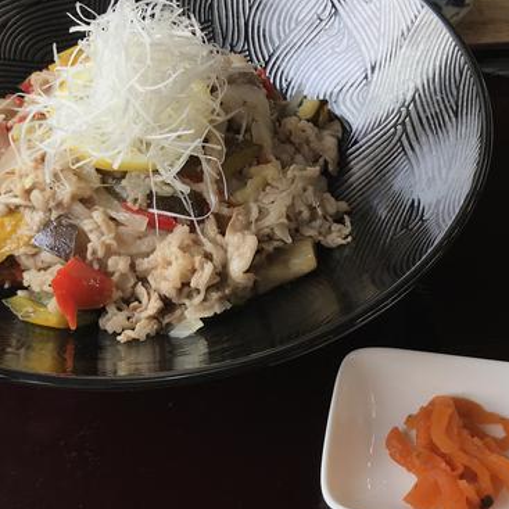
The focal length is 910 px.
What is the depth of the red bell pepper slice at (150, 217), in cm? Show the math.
Opposite edges: (123, 207), (178, 222)
Physical size: about 2.5 cm
Size in the image = sqrt((178 - 123)^2 + (222 - 207)^2) = 57 px
Distance = focal length * physical size / size in the image = 910 * 2.5 / 57 = 39.9 cm
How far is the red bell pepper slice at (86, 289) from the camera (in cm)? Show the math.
Opposite edges: (60, 313), (109, 276)
Physical size: about 2.5 cm
Size in the image = sqrt((109 - 60)^2 + (313 - 276)^2) = 61 px
Distance = focal length * physical size / size in the image = 910 * 2.5 / 61 = 37.3 cm
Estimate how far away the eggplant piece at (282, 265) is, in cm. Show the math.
Opposite edges: (255, 283), (316, 248)
Physical size: about 3.1 cm
Size in the image = sqrt((316 - 255)^2 + (283 - 248)^2) = 70 px
Distance = focal length * physical size / size in the image = 910 * 3.1 / 70 = 40.3 cm
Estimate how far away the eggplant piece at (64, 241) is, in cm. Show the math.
Opposite edges: (32, 239), (88, 239)
Physical size: about 2.4 cm
Size in the image = 88 - 32 = 56 px
Distance = focal length * physical size / size in the image = 910 * 2.4 / 56 = 39.0 cm
